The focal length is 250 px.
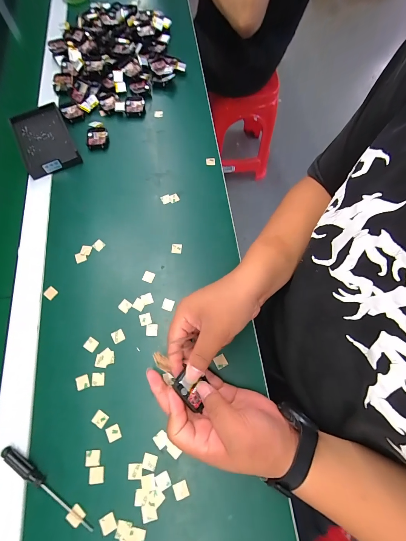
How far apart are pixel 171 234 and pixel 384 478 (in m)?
0.366

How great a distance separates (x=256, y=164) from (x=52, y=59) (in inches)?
36.98

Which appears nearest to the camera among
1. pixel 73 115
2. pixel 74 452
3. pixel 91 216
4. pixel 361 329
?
pixel 361 329

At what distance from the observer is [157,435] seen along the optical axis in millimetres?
300

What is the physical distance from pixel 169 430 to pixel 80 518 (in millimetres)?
152

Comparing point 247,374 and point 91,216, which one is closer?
point 247,374

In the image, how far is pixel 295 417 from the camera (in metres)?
0.269

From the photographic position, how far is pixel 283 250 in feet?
0.995

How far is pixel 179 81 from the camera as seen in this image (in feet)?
1.661

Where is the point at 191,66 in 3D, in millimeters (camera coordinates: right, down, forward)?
(-26, -424, 510)

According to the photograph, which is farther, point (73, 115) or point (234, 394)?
point (73, 115)

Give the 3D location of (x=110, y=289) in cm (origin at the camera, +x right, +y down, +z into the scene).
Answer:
(-13.8, 2.8, 35.7)

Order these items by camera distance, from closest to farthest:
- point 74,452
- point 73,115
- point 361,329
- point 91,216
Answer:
point 361,329
point 74,452
point 91,216
point 73,115

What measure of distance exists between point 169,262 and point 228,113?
90.3 cm

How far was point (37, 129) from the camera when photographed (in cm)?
43.0

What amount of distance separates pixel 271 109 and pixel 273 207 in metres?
0.714

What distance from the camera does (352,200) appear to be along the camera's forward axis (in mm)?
254

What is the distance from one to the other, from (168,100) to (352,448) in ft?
2.032

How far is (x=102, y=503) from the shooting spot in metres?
0.274

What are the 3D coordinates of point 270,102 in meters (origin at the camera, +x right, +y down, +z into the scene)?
(0.262, -0.664, 0.988)

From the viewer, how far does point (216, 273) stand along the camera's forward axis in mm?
371

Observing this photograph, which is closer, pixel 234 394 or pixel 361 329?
pixel 361 329

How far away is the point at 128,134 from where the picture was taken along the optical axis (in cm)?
45.9
